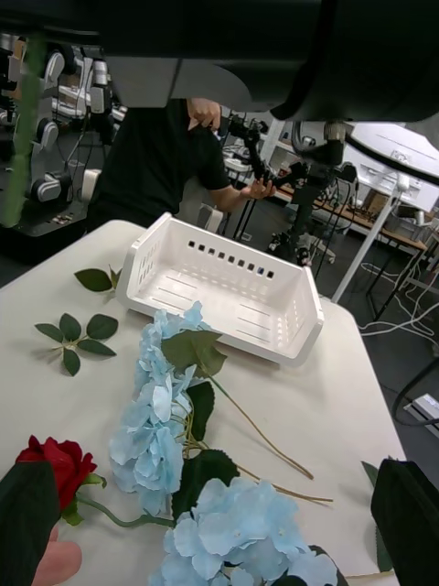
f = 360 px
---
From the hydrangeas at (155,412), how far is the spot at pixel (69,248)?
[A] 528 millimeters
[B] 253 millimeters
[A]
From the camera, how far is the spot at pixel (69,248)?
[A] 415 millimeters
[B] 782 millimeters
[B]
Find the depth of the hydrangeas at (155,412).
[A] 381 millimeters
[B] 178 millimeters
[A]
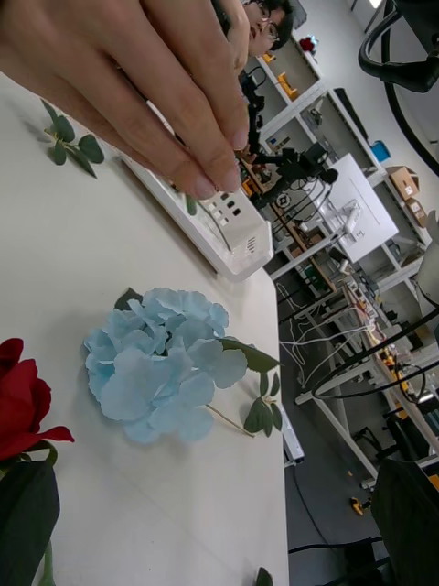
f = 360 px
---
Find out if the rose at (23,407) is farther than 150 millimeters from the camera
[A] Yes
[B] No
[A]
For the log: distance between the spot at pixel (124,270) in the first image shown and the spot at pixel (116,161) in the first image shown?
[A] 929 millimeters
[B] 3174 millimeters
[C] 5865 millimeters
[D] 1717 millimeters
[A]
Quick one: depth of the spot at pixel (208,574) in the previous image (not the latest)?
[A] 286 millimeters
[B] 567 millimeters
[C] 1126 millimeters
[A]
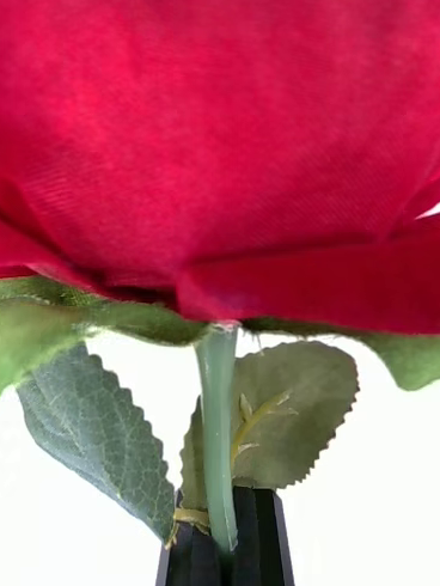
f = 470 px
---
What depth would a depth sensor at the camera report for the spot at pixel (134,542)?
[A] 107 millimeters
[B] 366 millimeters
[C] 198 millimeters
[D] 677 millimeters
[C]
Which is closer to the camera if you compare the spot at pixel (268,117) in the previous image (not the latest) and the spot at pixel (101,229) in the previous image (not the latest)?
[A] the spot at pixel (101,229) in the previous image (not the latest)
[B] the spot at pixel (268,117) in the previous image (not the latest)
[A]
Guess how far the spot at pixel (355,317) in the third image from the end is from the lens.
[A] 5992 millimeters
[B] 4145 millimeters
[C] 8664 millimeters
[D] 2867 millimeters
[D]
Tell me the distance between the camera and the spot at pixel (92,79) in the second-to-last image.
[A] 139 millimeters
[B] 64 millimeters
[A]
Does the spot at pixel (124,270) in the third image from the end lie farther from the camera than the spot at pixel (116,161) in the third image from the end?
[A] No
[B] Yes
[A]
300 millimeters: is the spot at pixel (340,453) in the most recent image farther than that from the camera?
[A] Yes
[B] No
[B]
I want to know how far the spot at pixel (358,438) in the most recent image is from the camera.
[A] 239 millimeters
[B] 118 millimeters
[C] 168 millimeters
[C]
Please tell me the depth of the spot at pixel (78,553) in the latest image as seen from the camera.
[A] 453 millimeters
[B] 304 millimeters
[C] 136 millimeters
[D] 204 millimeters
[D]
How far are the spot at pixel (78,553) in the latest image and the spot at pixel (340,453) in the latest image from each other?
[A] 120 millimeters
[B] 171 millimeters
[A]
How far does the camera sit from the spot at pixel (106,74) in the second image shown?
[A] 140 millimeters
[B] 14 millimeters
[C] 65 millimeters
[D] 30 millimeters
[A]
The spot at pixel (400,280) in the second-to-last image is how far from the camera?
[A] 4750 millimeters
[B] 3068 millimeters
[A]
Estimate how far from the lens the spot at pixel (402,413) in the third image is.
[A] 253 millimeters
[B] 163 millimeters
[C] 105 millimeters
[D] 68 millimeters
[B]
